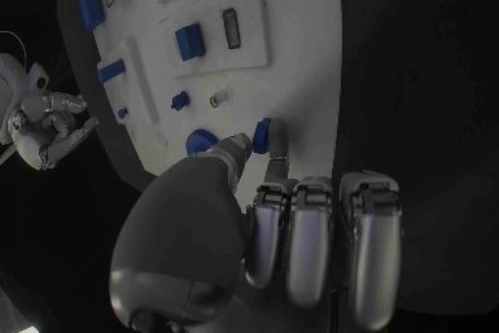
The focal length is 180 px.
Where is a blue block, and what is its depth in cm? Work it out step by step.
Position in the image: (189, 38)
Endpoints: (186, 27), (194, 56)
Size in the image = √((194 − 186)² + (56 − 27)²) = 30 px
Real size ≈ 2.0 cm
Distance from the camera = focal length × real size / size in the image = 180 × 2.0 / 30 = 12.0 cm
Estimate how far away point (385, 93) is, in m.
0.095
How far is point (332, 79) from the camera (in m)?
0.108
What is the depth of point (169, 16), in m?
0.147
